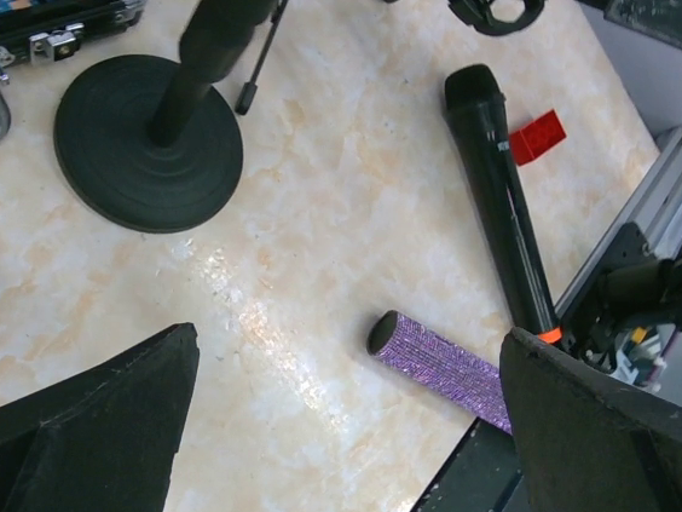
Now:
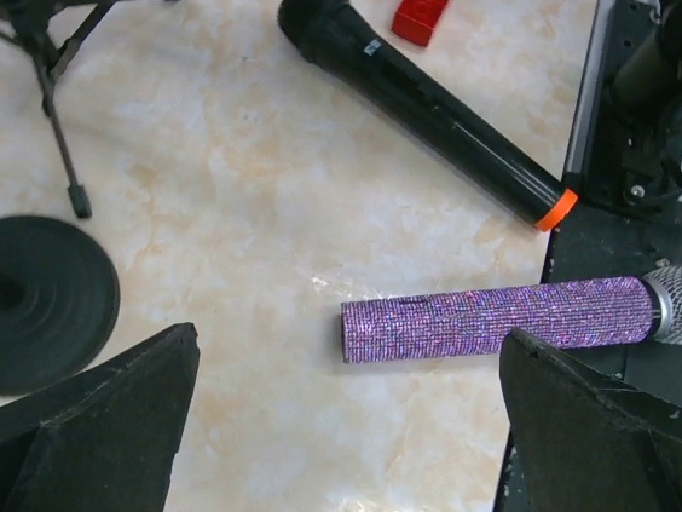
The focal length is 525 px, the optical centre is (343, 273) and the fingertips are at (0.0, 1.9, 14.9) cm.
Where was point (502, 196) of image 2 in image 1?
[513, 303]
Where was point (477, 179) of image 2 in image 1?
[503, 280]
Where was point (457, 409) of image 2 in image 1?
[415, 434]
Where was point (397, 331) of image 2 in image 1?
[417, 351]
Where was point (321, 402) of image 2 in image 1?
[332, 372]
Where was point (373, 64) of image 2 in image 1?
[493, 157]
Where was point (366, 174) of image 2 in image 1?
[441, 226]
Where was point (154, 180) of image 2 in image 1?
[301, 122]
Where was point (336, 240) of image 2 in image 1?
[399, 260]
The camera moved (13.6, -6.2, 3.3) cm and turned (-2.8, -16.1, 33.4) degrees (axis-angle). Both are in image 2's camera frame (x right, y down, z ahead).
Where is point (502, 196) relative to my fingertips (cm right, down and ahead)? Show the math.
Same point in image 1: (513, 303)
Lens distortion: small
With the camera's turn undone = (513, 303) rotated by (2.8, 16.1, -33.4) degrees = (668, 122)
Parallax in x = 668 − 502 = 166 px
Pixels from centre = 668 − 343 = 325 px
Depth = (focal length × move right − pixels from centre × move ahead) ÷ parallax = (525 × 13.6 − 325 × 3.3) ÷ 166 = (7140 − 1072.5) ÷ 166 = 6067.5 ÷ 166 = 36.6 cm
Right of the camera = (x − centre x) × depth ÷ focal length = (502 − 343) × 36.6 ÷ 525 = 11.1 cm
Down from the camera = (y − centre y) × depth ÷ focal length = (196 − 273) × 36.6 ÷ 525 = -5.4 cm
From the fingertips = (right, down, depth) − fingertips = (11.1, -5.4, 36.6) − (0.0, 1.9, 14.9) = (11.1, -7.3, 21.7) cm
Between the fingers? no
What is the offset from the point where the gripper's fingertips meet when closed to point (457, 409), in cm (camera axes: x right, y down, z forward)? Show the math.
Same point in image 1: (415, 434)
Lens distortion: small
With the camera's turn undone = (415, 434) rotated by (2.8, 16.1, -33.4) degrees = (645, 306)
Parallax in x = 645 − 457 = 188 px
Pixels from centre = 645 − 343 = 302 px
Depth = (focal length × move right − pixels from centre × move ahead) ÷ parallax = (525 × 13.6 − 302 × 3.3) ÷ 188 = (7140 − 996.6) ÷ 188 = 6143.4 ÷ 188 = 32.7 cm
Right of the camera = (x − centre x) × depth ÷ focal length = (457 − 343) × 32.7 ÷ 525 = 7.1 cm
Down from the camera = (y − centre y) × depth ÷ focal length = (409 − 273) × 32.7 ÷ 525 = 8.5 cm
From the fingertips = (right, down, depth) − fingertips = (7.1, 8.5, 32.7) − (0.0, 1.9, 14.9) = (7.1, 6.6, 17.8) cm
Between the fingers? no
